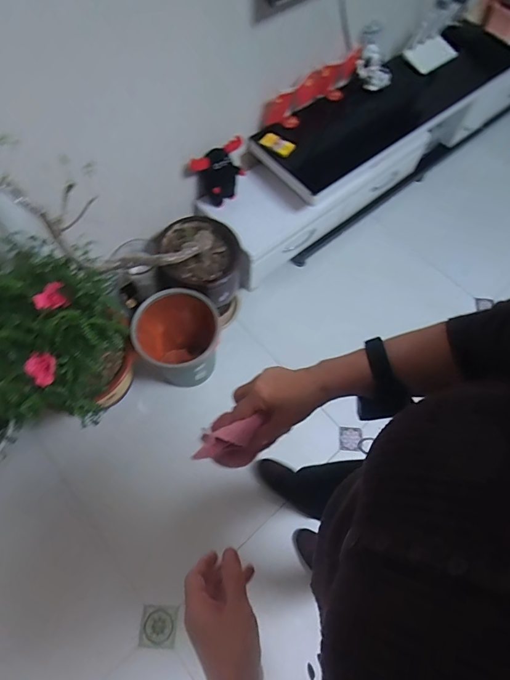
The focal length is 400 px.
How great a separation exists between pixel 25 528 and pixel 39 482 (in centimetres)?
35.8

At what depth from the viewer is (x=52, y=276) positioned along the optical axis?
1.016m

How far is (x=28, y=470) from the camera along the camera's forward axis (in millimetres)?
1328

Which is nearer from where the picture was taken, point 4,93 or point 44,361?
point 44,361

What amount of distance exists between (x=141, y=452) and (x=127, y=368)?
506 mm

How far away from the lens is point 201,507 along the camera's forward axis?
158.6cm

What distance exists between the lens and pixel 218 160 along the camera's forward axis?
1.329m

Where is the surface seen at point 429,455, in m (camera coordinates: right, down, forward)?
(0.158, 0.105, 0.360)

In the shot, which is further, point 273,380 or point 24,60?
point 24,60

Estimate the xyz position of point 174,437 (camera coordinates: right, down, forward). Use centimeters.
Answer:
(-33.8, 40.8, 166.8)

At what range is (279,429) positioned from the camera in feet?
1.614

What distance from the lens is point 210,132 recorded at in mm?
1329

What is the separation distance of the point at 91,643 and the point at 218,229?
1575 millimetres

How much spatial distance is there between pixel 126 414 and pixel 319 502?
85.5 centimetres

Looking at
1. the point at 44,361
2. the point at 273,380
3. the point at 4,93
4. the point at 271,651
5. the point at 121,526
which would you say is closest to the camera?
the point at 273,380

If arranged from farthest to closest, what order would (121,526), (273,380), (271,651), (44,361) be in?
1. (121,526)
2. (271,651)
3. (44,361)
4. (273,380)

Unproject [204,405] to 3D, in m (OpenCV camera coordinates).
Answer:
(-0.214, 0.276, 1.671)

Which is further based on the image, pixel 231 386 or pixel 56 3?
pixel 231 386

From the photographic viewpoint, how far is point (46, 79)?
1200 mm

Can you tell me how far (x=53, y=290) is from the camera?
3.179 feet

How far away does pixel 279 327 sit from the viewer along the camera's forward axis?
1.831 metres

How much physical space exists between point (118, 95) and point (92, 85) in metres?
0.082

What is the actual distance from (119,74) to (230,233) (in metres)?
0.569
